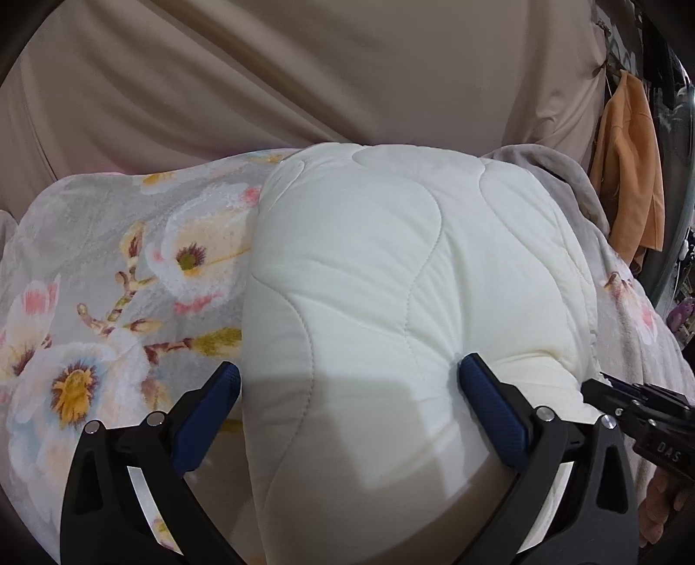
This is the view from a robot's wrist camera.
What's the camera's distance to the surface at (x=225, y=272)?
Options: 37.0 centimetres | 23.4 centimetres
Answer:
23.4 centimetres
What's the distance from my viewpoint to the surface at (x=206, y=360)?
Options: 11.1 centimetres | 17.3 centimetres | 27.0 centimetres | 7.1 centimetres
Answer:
17.3 centimetres
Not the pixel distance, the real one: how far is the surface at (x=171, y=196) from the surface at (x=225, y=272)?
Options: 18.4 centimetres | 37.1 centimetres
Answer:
18.4 centimetres
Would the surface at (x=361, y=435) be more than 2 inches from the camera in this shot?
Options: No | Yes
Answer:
Yes
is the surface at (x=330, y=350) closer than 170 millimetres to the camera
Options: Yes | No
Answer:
Yes
